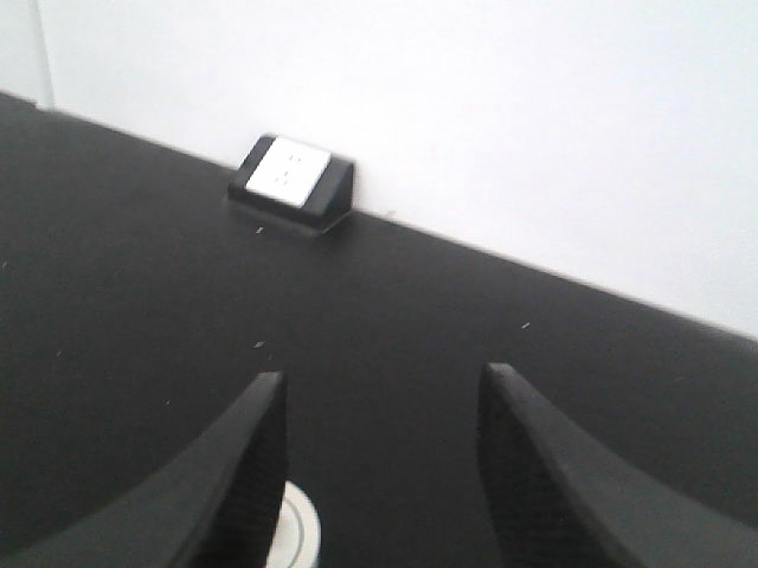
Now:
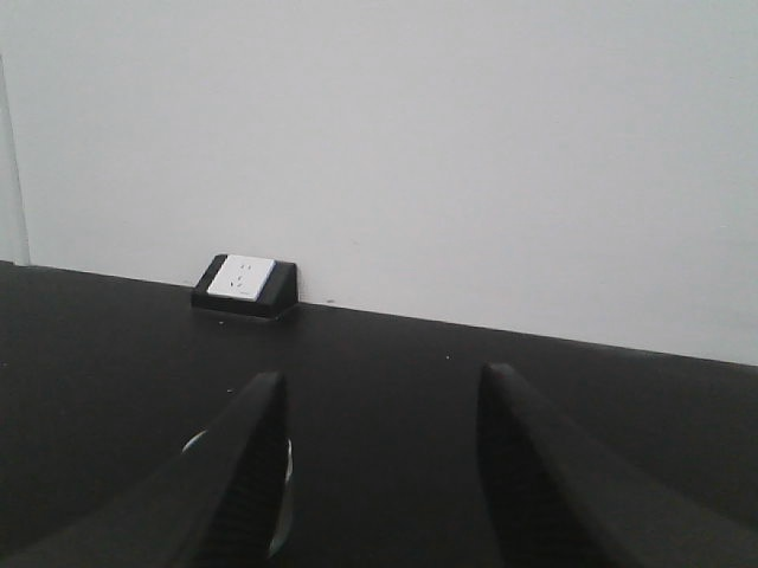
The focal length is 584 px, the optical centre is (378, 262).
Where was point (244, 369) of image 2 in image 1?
[279, 308]
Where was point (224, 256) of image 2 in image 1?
[271, 139]
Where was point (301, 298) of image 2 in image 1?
[356, 205]
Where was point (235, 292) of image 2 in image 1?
[279, 192]
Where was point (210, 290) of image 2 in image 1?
[249, 185]
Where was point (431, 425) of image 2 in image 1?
hidden
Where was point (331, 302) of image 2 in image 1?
[391, 213]
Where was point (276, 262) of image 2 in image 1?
[332, 157]
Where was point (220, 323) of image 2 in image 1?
[259, 230]
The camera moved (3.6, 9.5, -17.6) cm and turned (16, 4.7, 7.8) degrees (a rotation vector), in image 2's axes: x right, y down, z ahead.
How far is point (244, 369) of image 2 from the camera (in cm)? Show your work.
In image 1: (279, 308)
Lens distortion: small
Corrected for the turn = (279, 308) rotated by (-16, -4.7, -7.8) degrees = (240, 501)
Disparity in y = 501 - 369 = 132 px
Pixels from centre = 501 - 262 = 239 px
Depth = (focal length * move down - pixels from centre * move ahead) / disparity = (584 * 9.5 - 239 * (-17.6)) / 132 = (5548 - (-4206.4)) / 132 = 9754.4 / 132 = 73.9 cm
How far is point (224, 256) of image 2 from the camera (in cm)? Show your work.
In image 1: (271, 139)
Lens distortion: small
Corrected for the turn = (271, 139) rotated by (-16, -4.7, -7.8) degrees = (218, 322)
Disparity in y = 322 - 256 = 66 px
Pixels from centre = 322 - 262 = 60 px
Depth = (focal length * move down - pixels from centre * move ahead) / disparity = (584 * 9.5 - 60 * (-17.6)) / 66 = (5548 - (-1056)) / 66 = 6604 / 66 = 100.1 cm
